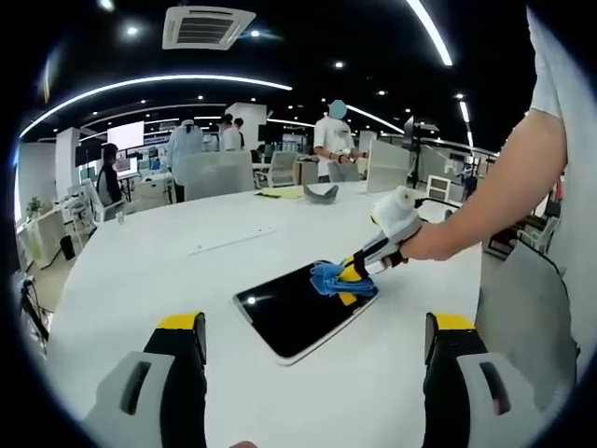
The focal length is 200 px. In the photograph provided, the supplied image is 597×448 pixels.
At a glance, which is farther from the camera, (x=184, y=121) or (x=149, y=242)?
(x=184, y=121)

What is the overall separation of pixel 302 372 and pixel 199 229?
561 millimetres

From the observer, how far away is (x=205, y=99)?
4292mm

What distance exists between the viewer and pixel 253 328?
0.262 m

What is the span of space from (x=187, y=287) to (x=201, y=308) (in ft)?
0.237

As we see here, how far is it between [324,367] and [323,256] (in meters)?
0.296

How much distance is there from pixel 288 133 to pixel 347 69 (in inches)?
109.47

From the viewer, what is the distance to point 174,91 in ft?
10.862

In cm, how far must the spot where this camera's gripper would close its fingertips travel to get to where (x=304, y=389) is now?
15.0

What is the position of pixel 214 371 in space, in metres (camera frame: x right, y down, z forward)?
(-0.124, 0.183, 0.181)

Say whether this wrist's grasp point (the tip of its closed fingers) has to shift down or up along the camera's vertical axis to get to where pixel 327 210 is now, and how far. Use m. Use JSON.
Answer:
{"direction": "up", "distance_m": 0.126}

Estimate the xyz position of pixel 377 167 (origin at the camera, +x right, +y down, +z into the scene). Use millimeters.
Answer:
(446, -408, 1238)

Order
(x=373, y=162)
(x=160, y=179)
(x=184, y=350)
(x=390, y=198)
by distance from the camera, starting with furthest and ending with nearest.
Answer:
(x=160, y=179) → (x=373, y=162) → (x=390, y=198) → (x=184, y=350)

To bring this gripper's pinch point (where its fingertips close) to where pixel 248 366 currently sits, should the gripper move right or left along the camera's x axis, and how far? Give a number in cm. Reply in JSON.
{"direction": "left", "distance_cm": 7.8}

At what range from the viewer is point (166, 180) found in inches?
81.00

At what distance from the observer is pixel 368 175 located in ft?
3.949

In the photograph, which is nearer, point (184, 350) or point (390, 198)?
point (184, 350)

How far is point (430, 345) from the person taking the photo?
0.244ft

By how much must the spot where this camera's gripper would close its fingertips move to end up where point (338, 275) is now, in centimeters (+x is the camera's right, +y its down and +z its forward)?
(5.4, 4.1, 24.5)

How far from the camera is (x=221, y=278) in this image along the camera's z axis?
0.367 meters

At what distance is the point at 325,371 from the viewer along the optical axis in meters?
0.204

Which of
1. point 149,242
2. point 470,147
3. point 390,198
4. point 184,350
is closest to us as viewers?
point 184,350

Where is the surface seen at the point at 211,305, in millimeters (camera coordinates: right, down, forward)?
(-174, 135, 293)

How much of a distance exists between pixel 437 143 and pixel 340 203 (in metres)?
6.118

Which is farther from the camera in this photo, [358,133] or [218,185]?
[358,133]

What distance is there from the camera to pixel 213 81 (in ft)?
11.221

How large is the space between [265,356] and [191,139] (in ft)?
7.929
